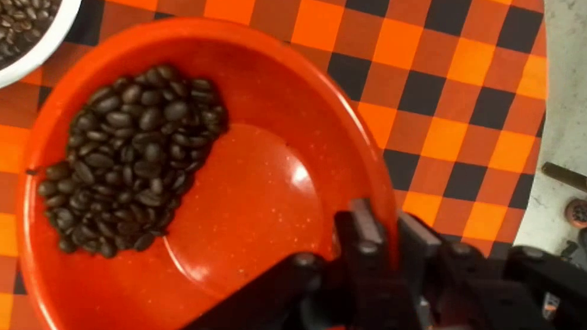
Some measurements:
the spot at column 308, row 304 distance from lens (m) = 0.112
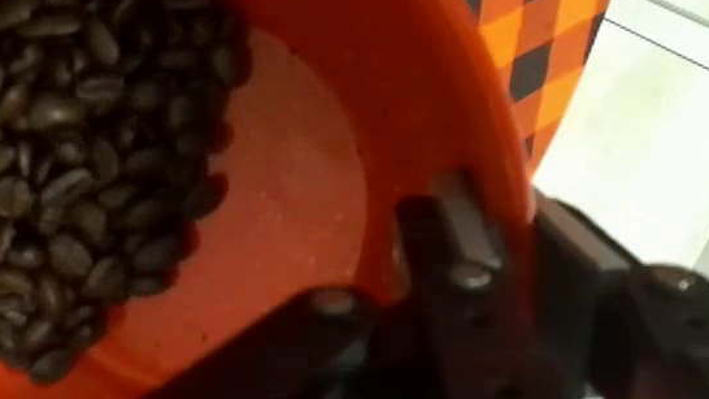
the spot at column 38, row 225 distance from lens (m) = 0.182
